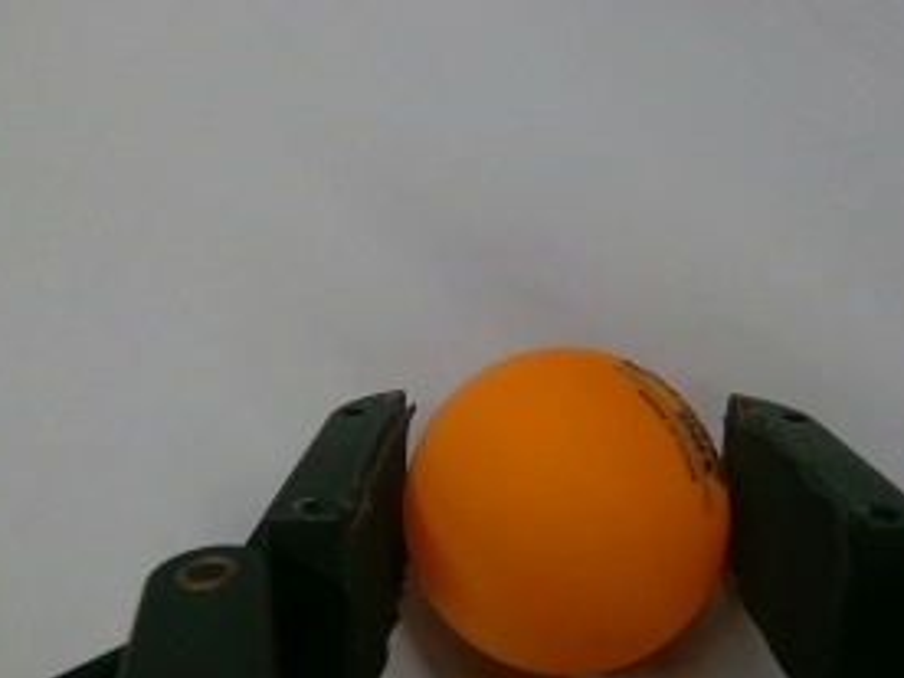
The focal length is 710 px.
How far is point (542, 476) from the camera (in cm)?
7.1
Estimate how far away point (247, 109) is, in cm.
15.4
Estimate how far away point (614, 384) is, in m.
0.078
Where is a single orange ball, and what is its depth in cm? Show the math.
Location: (565, 509)
Edge pixels: (566, 348), (566, 676)
Size in the image = 676 - 348 = 328 px
Real size ≈ 3.5 cm
Depth = focal length * real size / size in the image = 710 * 3.5 / 328 = 7.6 cm
